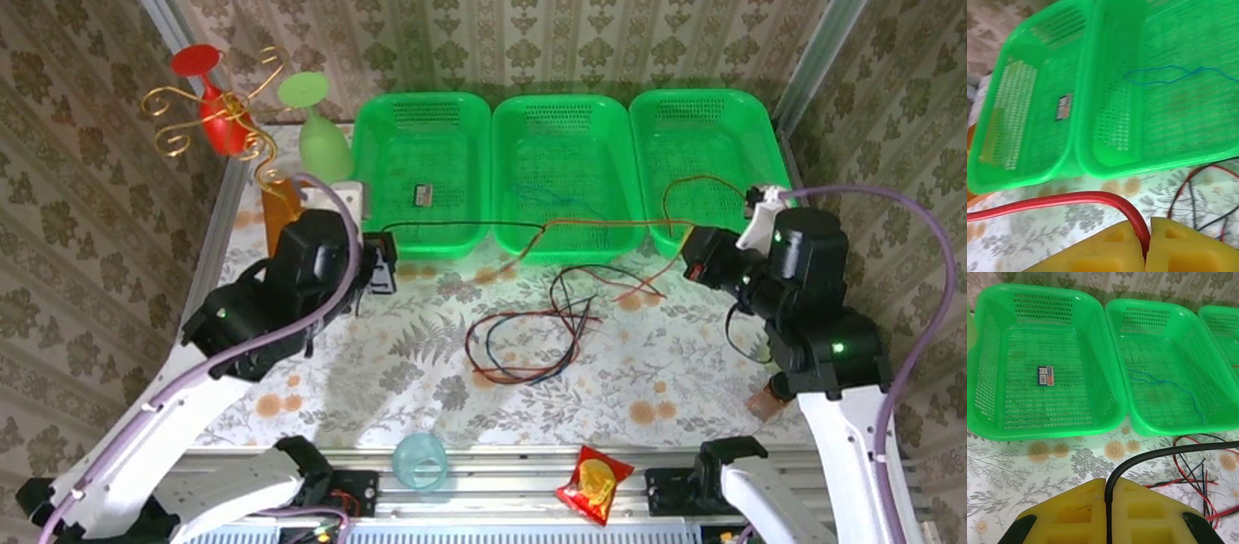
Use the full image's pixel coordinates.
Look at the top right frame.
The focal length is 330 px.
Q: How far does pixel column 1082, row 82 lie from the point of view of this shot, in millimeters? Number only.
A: 500
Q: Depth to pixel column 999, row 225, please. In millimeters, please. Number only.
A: 659
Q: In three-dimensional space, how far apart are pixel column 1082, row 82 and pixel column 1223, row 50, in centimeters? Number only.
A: 21.7
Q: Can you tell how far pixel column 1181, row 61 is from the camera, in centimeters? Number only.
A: 51.7
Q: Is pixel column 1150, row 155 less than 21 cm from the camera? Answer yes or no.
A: No
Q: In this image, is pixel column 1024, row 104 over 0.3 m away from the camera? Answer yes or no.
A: Yes
